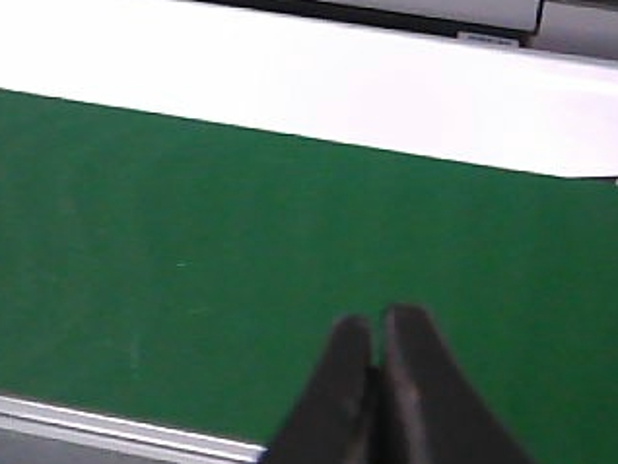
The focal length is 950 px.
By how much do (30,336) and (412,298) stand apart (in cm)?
13.8

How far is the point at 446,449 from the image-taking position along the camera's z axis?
0.271 feet

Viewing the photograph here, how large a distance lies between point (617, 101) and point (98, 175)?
1.006 feet

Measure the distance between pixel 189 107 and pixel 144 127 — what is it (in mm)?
122

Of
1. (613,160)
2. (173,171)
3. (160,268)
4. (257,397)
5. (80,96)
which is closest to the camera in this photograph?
(257,397)

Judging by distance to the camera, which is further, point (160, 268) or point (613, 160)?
point (613, 160)

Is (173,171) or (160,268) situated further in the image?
(173,171)

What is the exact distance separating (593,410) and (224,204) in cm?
16.3

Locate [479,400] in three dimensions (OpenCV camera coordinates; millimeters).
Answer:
(16, 16, 91)

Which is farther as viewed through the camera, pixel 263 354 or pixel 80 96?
pixel 80 96

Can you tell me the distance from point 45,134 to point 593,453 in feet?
0.851

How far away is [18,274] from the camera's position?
372 millimetres

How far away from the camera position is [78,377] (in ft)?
1.123

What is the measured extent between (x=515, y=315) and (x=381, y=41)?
275 millimetres

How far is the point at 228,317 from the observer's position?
35.8cm

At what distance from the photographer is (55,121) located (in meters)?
0.429

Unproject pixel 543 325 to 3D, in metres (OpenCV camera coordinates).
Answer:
(0.086, 0.034, 0.353)

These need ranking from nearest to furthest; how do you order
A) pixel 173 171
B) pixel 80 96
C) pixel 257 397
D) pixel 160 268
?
1. pixel 257 397
2. pixel 160 268
3. pixel 173 171
4. pixel 80 96

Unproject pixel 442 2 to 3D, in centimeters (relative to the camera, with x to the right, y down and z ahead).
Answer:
(8.3, -14.2, 58.1)

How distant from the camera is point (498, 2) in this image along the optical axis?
57.8 centimetres

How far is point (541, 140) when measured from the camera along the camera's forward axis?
0.524 metres

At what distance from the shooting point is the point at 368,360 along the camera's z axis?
0.099m

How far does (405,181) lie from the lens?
0.403 m
